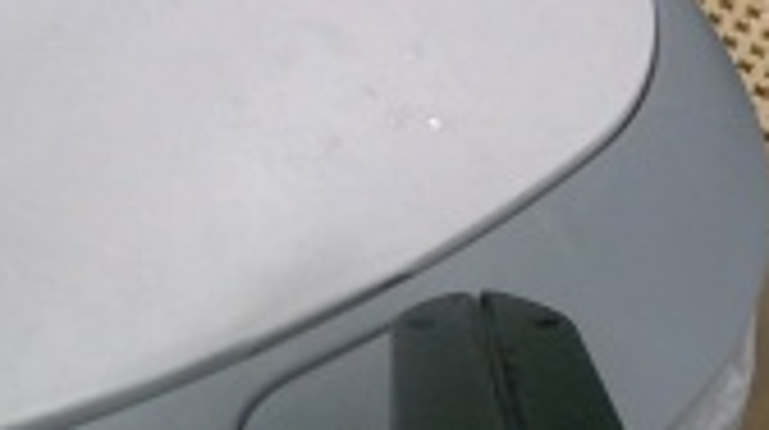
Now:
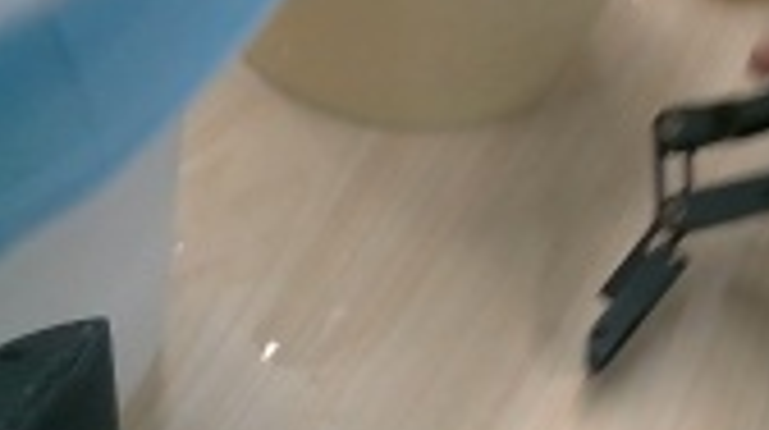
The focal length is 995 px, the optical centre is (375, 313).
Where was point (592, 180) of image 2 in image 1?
[752, 424]
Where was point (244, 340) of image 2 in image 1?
out of view
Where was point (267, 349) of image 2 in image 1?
out of view
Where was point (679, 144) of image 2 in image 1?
out of view
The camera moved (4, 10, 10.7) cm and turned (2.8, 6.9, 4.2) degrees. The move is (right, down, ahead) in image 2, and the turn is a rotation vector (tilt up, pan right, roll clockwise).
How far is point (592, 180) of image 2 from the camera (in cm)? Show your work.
In image 1: (752, 424)
Lens distortion: small
With the camera's turn undone = (752, 424) rotated by (-2.8, -6.9, -4.2) degrees = (631, 446)
Parallax in y = 446 - 180 = 266 px
Pixels from centre = 446 - 313 = 133 px
Depth = (focal length × move down - pixels from centre × move ahead) / parallax = (995 × 10 - 133 × 10.7) / 266 = (9950 - 1423.1) / 266 = 8526.9 / 266 = 32.1 cm
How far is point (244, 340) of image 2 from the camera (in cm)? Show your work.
In image 1: out of view, so can't triangulate
Depth by eye ≈ 26.4 cm
